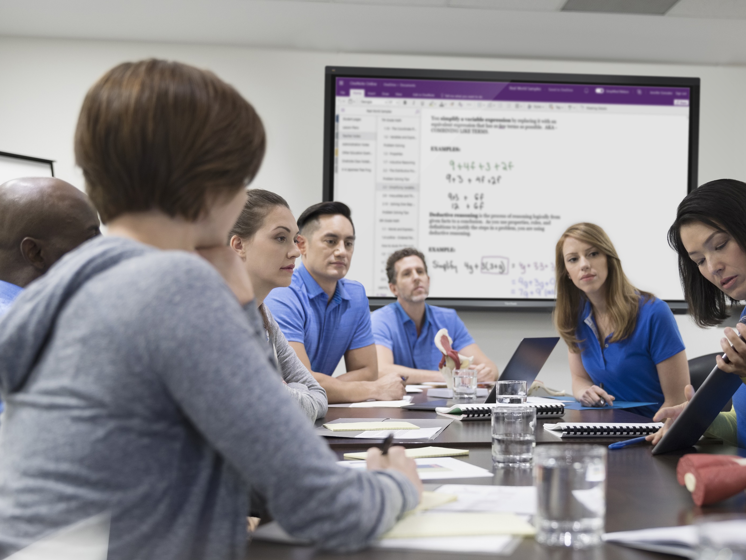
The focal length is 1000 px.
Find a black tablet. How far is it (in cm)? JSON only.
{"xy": [703, 407], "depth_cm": 133.0}
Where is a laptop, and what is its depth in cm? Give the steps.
Location: (513, 371)
Edges: (404, 410), (559, 340)
Apparent size = sqrt((559 - 404)**2 + (410 - 340)**2) = 170 px
Physical size ~ 40.0 cm
Depth = focal length * physical size / apparent size = 1000 * 40.0 / 170 = 235.3 cm
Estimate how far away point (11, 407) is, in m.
0.870
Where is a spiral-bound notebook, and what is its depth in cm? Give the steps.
Location: (489, 411)
Edges: (435, 412), (563, 410)
Apparent size = sqrt((563 - 435)**2 + (412 - 410)**2) = 128 px
Physical size ~ 22.8 cm
Depth = focal length * physical size / apparent size = 1000 * 22.8 / 128 = 178.1 cm
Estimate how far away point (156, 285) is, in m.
0.822
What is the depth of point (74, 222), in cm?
158.2
